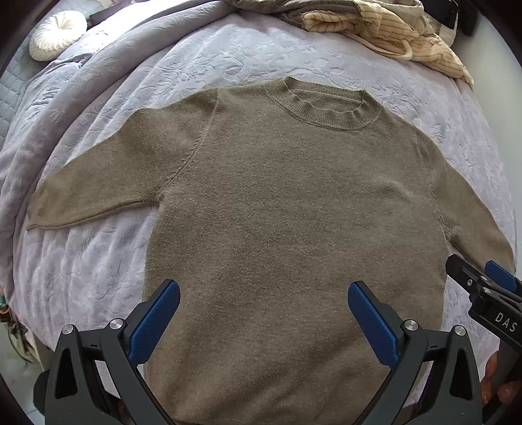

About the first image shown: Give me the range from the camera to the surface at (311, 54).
0.274 m.
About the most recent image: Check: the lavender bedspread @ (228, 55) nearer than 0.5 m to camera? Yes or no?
Yes.
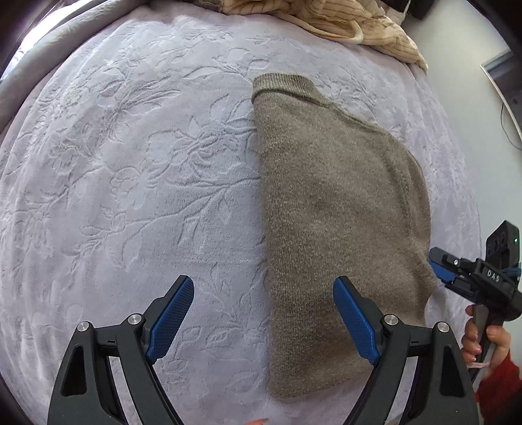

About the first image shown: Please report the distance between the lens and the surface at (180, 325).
0.191 m.
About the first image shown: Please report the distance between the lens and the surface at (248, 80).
0.265 m.
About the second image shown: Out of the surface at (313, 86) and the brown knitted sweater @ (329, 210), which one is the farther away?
The surface at (313, 86).
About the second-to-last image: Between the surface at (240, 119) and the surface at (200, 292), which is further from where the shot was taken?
The surface at (240, 119).
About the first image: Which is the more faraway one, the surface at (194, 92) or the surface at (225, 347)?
The surface at (194, 92).
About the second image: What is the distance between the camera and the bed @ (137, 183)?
0.144 m.
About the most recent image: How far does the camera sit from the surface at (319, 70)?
0.209 m.
